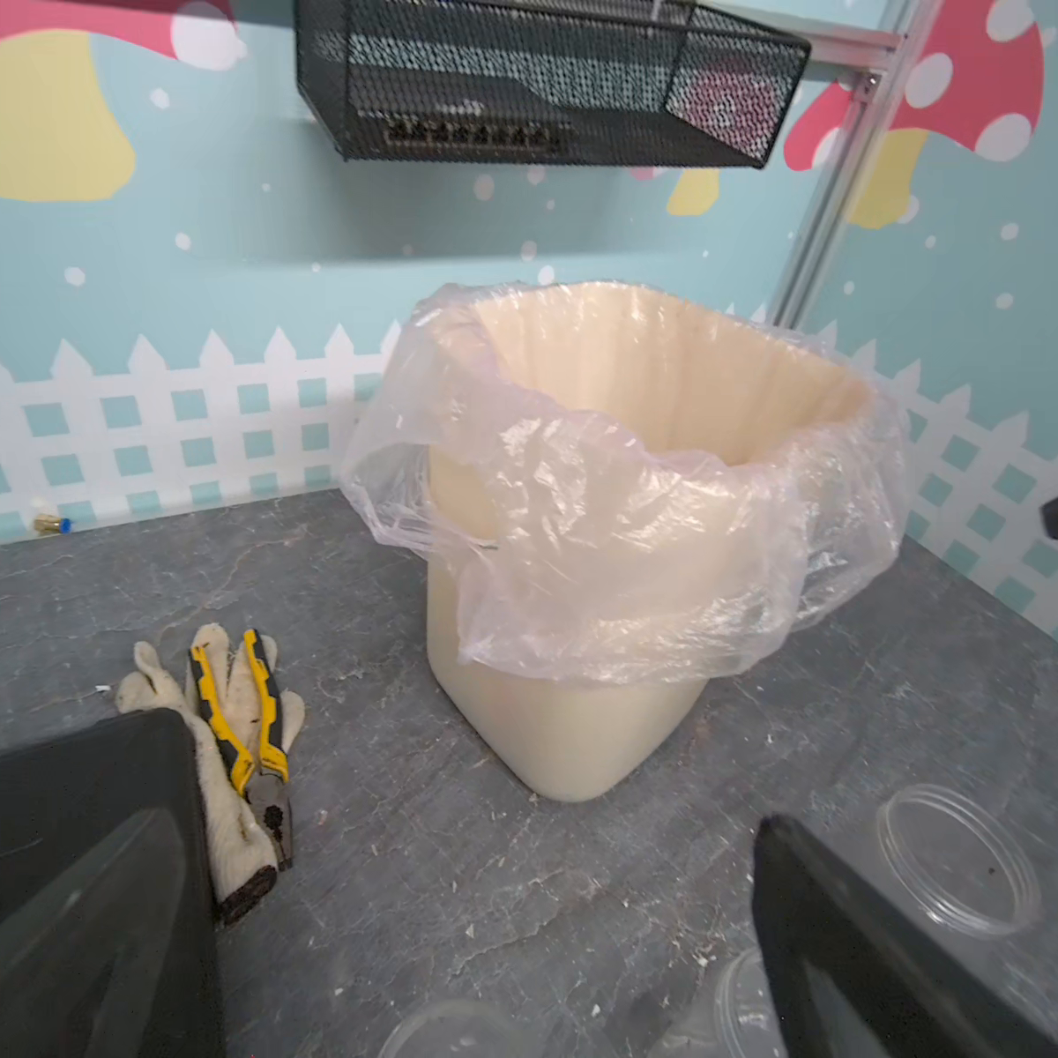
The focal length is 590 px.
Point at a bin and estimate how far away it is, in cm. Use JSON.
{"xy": [637, 475], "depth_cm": 21.8}
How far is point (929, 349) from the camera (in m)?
0.695
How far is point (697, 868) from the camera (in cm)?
38.0
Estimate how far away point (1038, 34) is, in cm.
56.9
